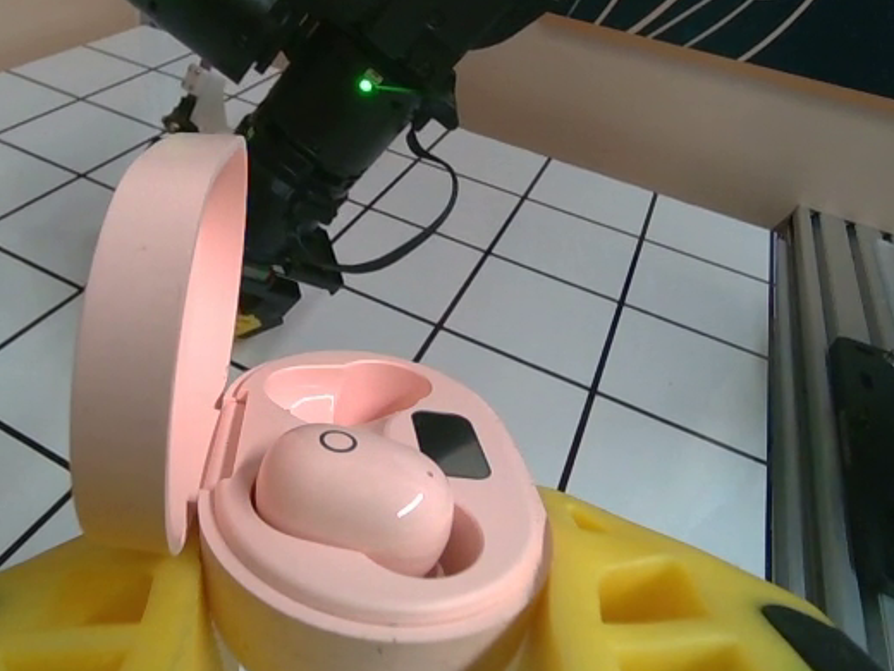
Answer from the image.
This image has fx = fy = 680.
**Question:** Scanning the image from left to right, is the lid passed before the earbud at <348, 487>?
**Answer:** yes

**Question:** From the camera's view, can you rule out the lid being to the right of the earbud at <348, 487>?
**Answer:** yes

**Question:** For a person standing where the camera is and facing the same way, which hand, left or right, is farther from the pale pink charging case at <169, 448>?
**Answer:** right

